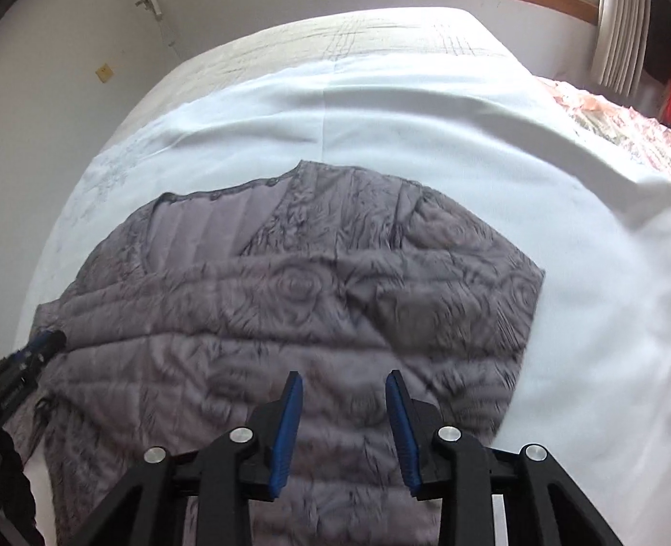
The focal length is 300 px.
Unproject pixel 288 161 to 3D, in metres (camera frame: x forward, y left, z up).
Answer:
(0.242, 0.041, 0.097)

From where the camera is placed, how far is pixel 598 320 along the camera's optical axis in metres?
0.122

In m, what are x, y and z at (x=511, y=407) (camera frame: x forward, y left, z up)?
(0.118, -0.088, -0.066)

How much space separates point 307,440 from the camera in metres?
0.128

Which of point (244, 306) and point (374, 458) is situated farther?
point (244, 306)

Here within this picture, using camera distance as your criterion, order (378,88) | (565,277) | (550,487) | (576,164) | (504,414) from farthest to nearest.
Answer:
(378,88), (576,164), (565,277), (504,414), (550,487)

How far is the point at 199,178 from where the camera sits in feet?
0.899

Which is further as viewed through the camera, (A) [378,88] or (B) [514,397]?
(A) [378,88]

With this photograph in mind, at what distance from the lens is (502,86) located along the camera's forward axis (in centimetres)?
23.8

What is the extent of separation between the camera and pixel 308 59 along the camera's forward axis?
37.8 centimetres

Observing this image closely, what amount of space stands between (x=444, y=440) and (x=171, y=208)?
289 mm

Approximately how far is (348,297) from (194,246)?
0.147 metres

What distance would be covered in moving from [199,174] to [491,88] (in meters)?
0.320

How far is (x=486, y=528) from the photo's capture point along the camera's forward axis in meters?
0.036

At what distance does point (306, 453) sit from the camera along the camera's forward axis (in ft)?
0.422

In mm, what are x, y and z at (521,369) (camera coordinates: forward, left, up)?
(126, -96, -48)

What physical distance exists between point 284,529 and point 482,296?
0.525 feet

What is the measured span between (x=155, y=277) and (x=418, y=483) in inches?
7.98

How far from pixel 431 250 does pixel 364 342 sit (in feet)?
0.194

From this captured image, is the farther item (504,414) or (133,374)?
(133,374)

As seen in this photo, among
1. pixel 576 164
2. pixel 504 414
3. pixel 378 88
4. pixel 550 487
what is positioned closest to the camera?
pixel 550 487

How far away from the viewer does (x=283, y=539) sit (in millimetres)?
107

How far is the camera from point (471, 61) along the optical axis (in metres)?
0.284
